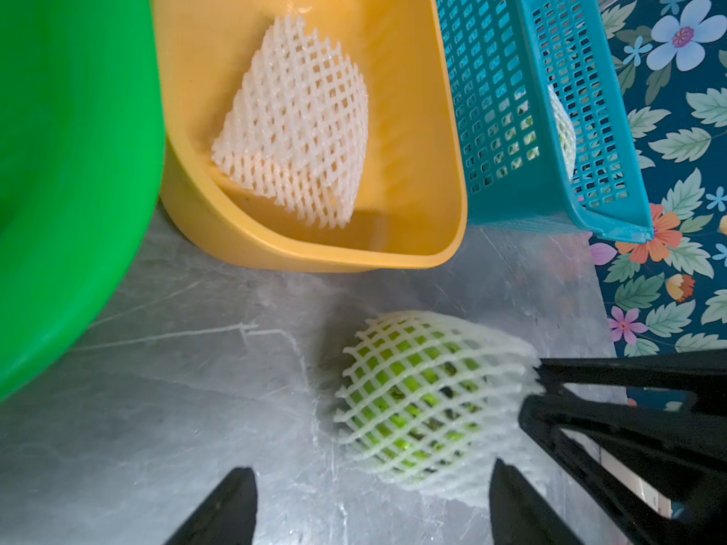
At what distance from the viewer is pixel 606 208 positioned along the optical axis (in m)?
0.402

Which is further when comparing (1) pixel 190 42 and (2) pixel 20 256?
(1) pixel 190 42

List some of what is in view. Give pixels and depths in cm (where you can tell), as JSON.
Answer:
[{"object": "fruit", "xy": [432, 396], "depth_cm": 16.2}, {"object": "spare foam net", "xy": [294, 126]}]

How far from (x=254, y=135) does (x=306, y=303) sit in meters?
0.086

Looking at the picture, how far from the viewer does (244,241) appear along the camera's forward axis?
0.134m

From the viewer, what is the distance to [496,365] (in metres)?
0.161

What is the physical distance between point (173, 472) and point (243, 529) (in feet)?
0.264

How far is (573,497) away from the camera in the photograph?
13.57 inches

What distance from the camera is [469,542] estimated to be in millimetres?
247

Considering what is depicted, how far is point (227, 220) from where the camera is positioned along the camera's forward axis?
120mm

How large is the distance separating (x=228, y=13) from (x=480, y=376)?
22.9cm

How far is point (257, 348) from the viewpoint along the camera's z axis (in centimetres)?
18.1

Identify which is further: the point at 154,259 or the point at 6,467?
the point at 154,259

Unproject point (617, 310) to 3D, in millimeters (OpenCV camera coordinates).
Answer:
(446, 64, 602)

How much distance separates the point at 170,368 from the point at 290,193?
9.4cm

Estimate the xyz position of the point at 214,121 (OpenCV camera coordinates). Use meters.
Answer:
(-0.076, -0.072, 0.189)

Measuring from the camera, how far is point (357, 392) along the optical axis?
18.9 centimetres
